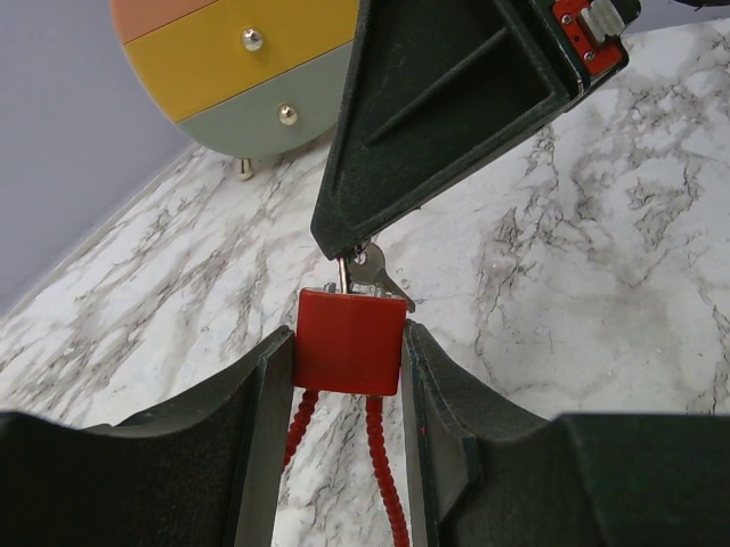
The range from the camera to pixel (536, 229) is 32 centimetres.
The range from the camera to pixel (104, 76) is 58 centimetres.
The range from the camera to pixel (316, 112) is 49 centimetres.
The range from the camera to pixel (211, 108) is 46 centimetres.
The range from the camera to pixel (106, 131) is 59 centimetres.
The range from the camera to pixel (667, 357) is 23 centimetres.
